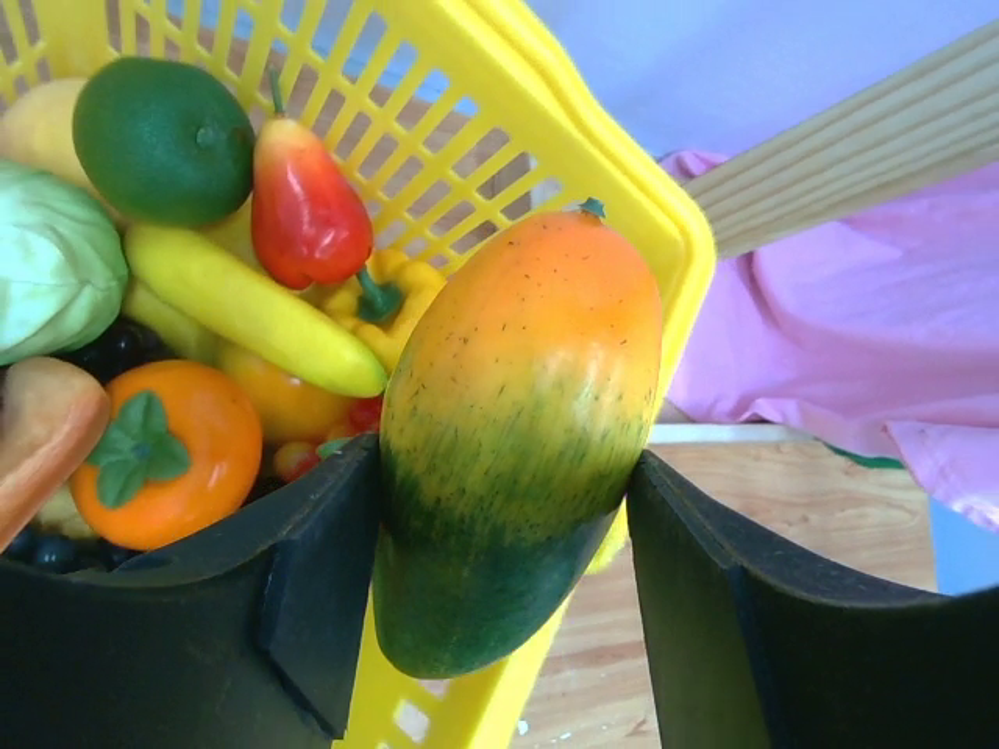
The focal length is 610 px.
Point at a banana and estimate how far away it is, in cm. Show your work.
Location: (184, 269)
Endpoints: (234, 342), (273, 281)
Size in the image = √((273 − 234)² + (342 − 281)²) = 72 px
Real size ≈ 3.5 cm
Distance = focal length × real size ÷ size in the image = 610 × 3.5 ÷ 72 = 29.7 cm
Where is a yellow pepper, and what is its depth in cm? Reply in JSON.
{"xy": [380, 303], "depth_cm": 32.9}
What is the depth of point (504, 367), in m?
0.111
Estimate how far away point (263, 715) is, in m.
0.078
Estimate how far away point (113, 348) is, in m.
0.302
